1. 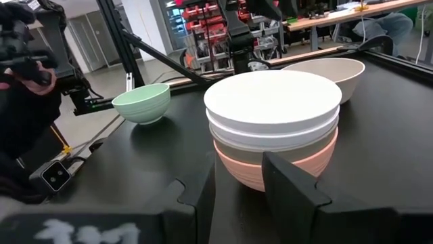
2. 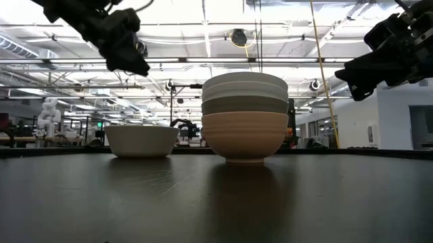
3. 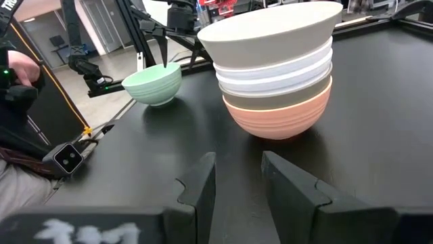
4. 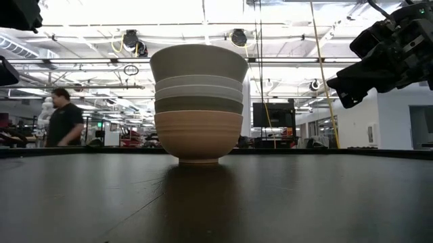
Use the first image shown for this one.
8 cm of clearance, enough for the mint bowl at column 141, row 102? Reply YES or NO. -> NO.
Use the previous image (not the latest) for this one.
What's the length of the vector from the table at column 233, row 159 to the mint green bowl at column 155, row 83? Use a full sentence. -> Measured in 3D, the distance from the table at column 233, row 159 to the mint green bowl at column 155, row 83 is 27.4 cm.
